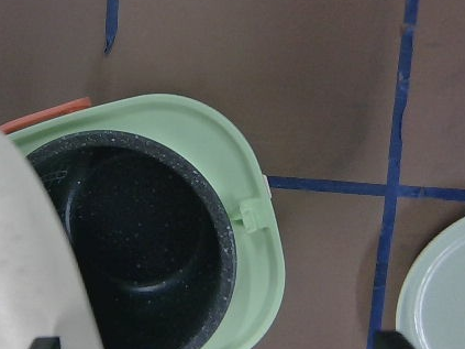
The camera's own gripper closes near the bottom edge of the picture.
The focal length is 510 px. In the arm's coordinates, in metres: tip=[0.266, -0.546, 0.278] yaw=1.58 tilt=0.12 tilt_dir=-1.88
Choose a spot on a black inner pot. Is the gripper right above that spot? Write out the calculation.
Black inner pot: pixel (140, 248)
Spot straight below the gripper: (223, 258)
Error right in the picture ≈ -0.067 m
Error up in the picture ≈ -0.020 m
Picture right, in the arm's axes = (cos(yaw), sin(yaw)) = (cos(1.58), sin(1.58)) = (-0.009, 1.000)
Picture up, in the arm's axes = (-sin(yaw), cos(yaw)) = (-1.000, -0.009)
Move = error right × picture right + error up × picture up = -0.067 × (-0.009, 1.000) + (-0.020) × (-1.000, -0.009) = (0.021, -0.067) m
Target = tip + move = (0.266, -0.546) + (0.021, -0.067) = (0.287, -0.613) m
Distance to move = √(0.021² + (-0.067)²) = 0.070 m
Lined up (within 0.02 m)? 0.070 ≥ 0.02, so no
